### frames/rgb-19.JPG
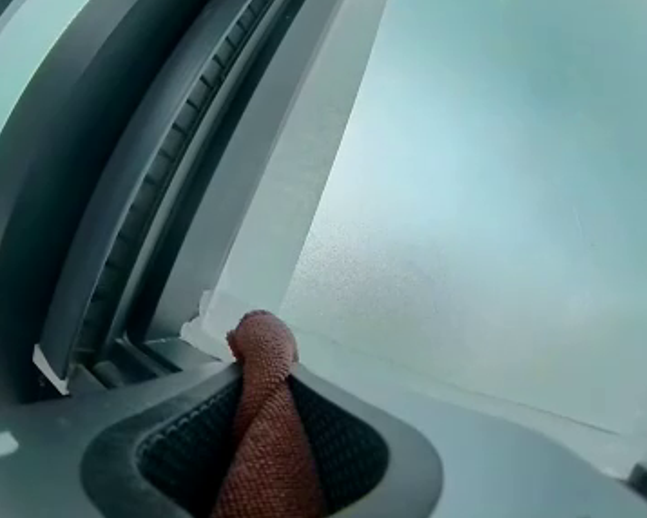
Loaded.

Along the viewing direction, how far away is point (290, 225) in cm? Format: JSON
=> {"answer_cm": 18}
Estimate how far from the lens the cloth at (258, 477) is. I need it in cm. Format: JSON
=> {"answer_cm": 7}
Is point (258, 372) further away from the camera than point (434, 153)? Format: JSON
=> {"answer": false}
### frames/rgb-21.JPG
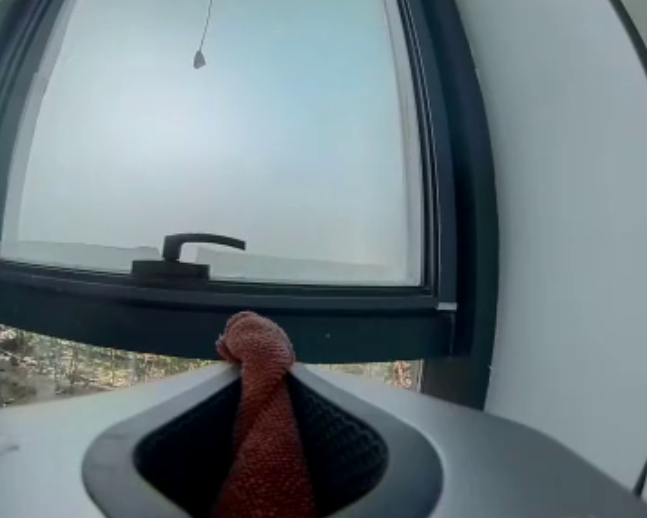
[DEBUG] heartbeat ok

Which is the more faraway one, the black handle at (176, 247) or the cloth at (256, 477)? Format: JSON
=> {"answer": "black handle"}
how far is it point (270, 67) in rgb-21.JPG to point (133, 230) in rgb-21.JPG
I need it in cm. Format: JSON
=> {"answer_cm": 38}
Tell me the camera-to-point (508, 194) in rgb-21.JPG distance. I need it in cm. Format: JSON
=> {"answer_cm": 36}
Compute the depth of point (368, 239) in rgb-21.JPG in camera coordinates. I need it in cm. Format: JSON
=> {"answer_cm": 46}
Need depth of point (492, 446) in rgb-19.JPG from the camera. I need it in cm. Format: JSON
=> {"answer_cm": 15}
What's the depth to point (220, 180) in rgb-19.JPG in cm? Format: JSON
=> {"answer_cm": 14}
